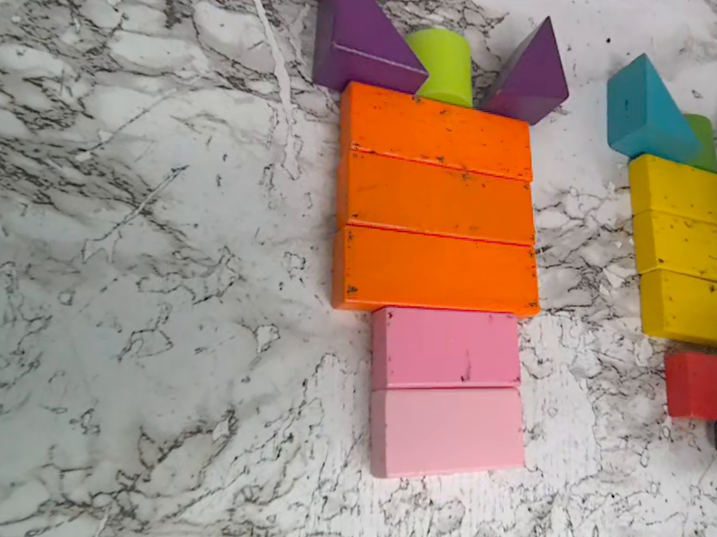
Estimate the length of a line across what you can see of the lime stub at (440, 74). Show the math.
Actual span ≈ 3.2 cm
Edge pixels: (440, 28), (440, 101)
Apparent span = 101 − 28 = 73 px
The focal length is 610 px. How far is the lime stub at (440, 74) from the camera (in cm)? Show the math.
Distance = focal length × actual span ÷ apparent span = 610 × 3.2 ÷ 73 = 26.7 cm
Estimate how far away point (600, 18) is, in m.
0.347
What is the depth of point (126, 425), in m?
0.194
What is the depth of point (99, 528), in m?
0.184
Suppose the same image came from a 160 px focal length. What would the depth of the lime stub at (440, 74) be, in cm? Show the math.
Distance = focal length × actual span ÷ apparent span = 160 × 3.2 ÷ 73 = 7.0 cm
